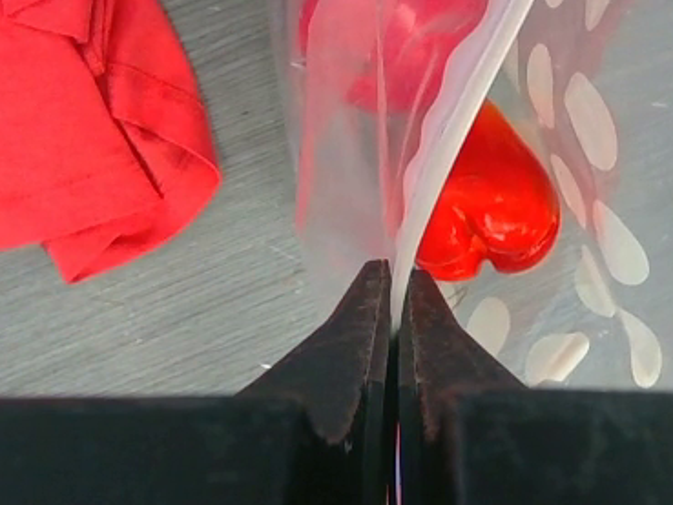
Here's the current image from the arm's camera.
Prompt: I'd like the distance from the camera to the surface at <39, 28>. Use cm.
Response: About 29.1 cm

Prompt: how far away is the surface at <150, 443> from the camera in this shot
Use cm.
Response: About 3.5 cm

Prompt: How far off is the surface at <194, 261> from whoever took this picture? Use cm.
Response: About 34.4 cm

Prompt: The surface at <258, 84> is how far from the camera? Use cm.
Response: About 32.5 cm

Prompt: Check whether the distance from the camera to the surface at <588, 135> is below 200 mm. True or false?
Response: False

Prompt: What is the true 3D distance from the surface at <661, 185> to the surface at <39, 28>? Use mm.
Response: About 301 mm

